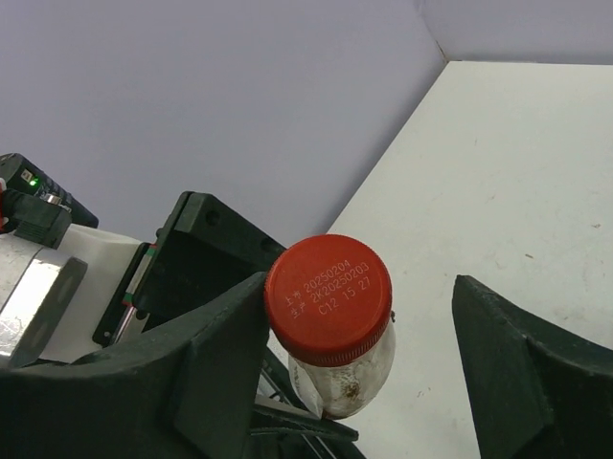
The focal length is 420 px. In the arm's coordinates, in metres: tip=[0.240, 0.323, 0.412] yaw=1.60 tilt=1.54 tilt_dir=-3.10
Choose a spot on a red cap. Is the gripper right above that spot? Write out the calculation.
Red cap: pixel (327, 291)
Going straight down, the gripper lands at: (586, 451)
Offset right in the image ≈ 0.002 m
Offset up in the image ≈ -0.015 m, after correcting for the viewing angle (in raw pixels, the point is above the landing spot)
Image right, in the arm's axes = (cos(yaw), sin(yaw)) = (cos(1.60), sin(1.60)) = (-0.029, 1.000)
Image up, in the arm's axes = (-sin(yaw), cos(yaw)) = (-1.000, -0.029)
Move = offset right × image right + offset up × image up = 0.002 × (-0.029, 1.000) + (-0.015) × (-1.000, -0.029) = (0.015, 0.002) m
Goal = tip + move = (0.240, 0.323) + (0.015, 0.002) = (0.255, 0.325) m
Distance to move = √(0.015² + 0.002²) = 0.015 m
Lined up (within 0.02 m)? 0.015 < 0.02, so yes
